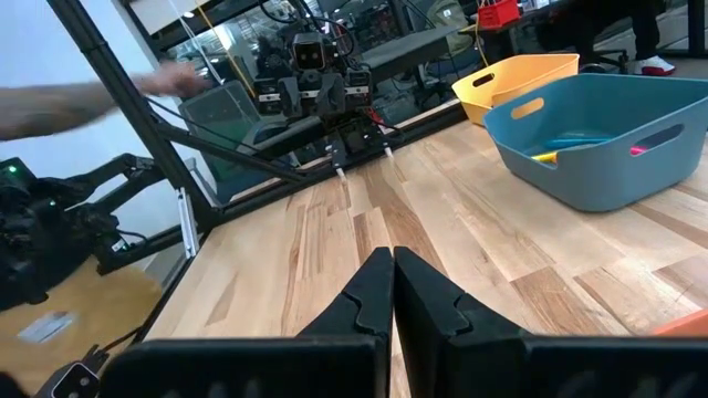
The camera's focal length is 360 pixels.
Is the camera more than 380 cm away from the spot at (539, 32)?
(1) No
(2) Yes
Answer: (1)
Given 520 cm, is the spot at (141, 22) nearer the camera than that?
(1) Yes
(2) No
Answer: (1)
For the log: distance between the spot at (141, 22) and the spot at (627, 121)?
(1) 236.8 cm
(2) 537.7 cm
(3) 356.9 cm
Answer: (3)
